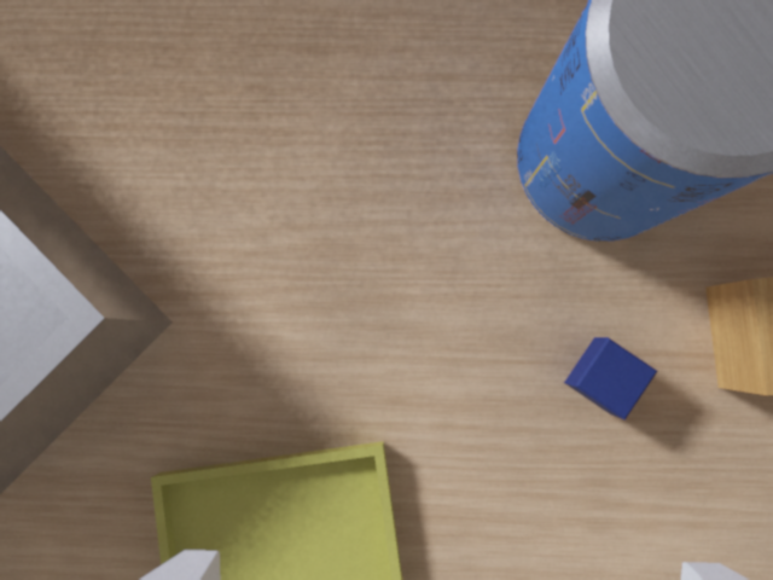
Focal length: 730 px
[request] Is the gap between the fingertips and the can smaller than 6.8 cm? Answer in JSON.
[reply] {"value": false}
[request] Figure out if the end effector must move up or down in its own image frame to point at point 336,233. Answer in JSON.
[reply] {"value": "up"}
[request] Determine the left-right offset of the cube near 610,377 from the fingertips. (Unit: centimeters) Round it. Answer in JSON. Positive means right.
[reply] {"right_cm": 7}
